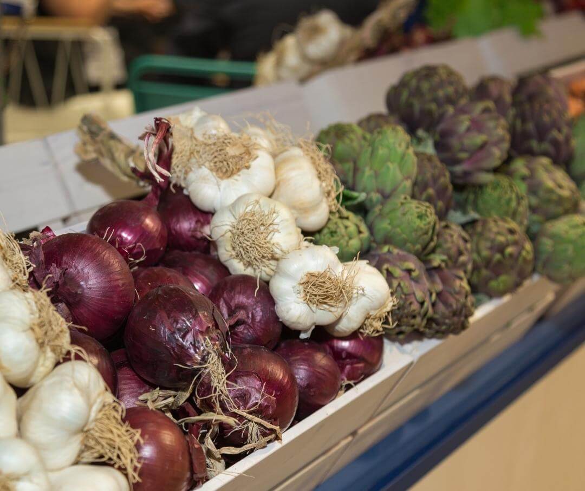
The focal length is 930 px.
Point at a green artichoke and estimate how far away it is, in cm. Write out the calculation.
Pixel: (404, 288)
Edges: (390, 246), (417, 329)
Apparent span = sqrt((417 - 390)**2 + (329 - 246)**2) = 87 px
Actual span ~ 7.5 cm
Depth = focal length * actual span / apparent span = 930 * 7.5 / 87 = 80.2 cm
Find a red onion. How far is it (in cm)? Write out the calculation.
Pixel: (85, 281)
Edges: (48, 241), (123, 321)
Apparent span = sqrt((123 - 48)**2 + (321 - 241)**2) = 110 px
Actual span ~ 7.7 cm
Depth = focal length * actual span / apparent span = 930 * 7.7 / 110 = 65.1 cm
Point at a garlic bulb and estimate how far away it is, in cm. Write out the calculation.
Pixel: (76, 420)
Edges: (29, 388), (136, 461)
Apparent span = sqrt((136 - 29)**2 + (461 - 388)**2) = 130 px
Actual span ~ 8.1 cm
Depth = focal length * actual span / apparent span = 930 * 8.1 / 130 = 57.9 cm
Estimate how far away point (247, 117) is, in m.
1.039
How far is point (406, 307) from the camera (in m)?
0.791
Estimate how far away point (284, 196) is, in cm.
77.6
